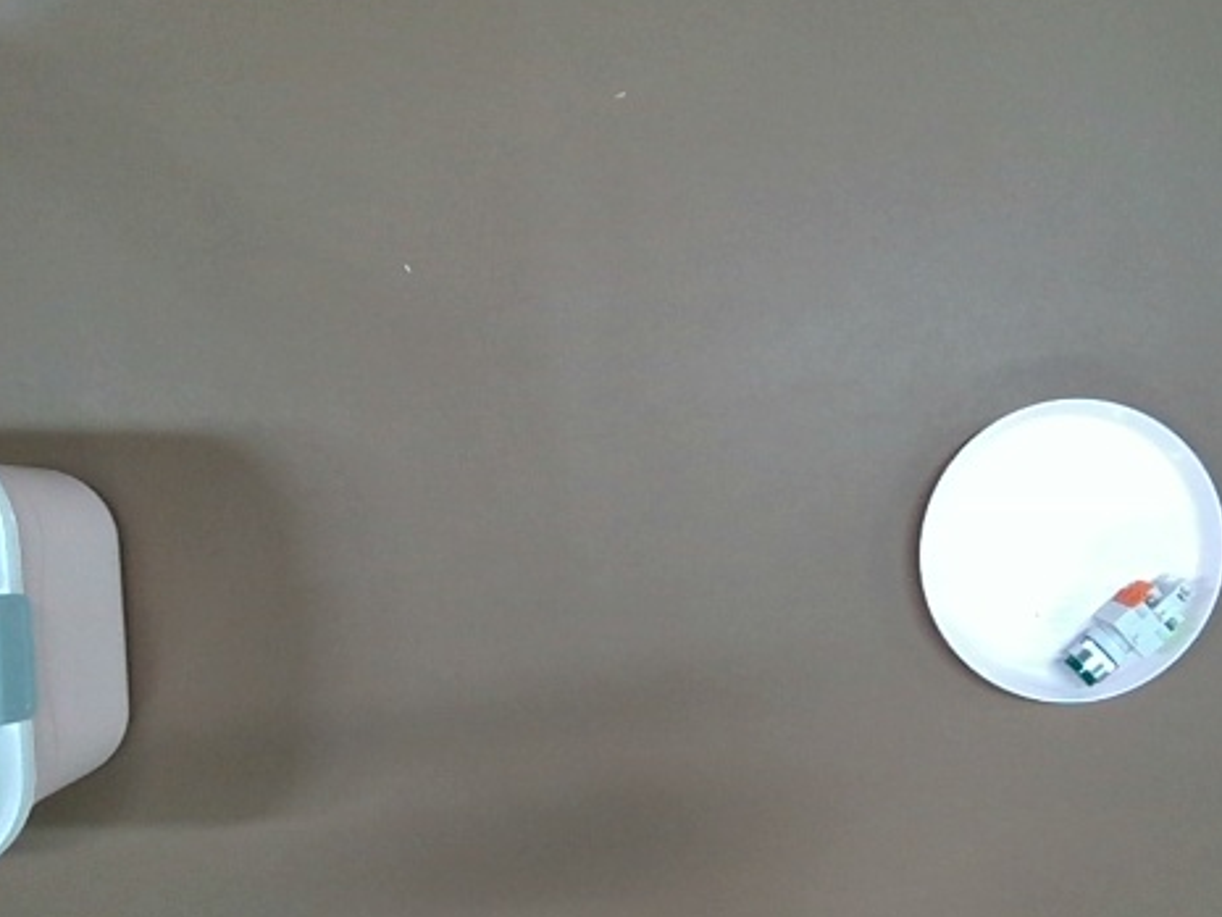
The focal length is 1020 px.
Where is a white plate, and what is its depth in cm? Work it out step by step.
Pixel: (1078, 497)
Edges: (1073, 400), (1073, 702)
Apparent size = 702 − 400 = 302 px
Real size ≈ 18.5 cm
Depth = focal length × real size / apparent size = 1020 × 18.5 / 302 = 62.5 cm
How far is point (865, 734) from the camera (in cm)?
64.9
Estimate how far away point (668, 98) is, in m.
0.610
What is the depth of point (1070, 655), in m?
0.619
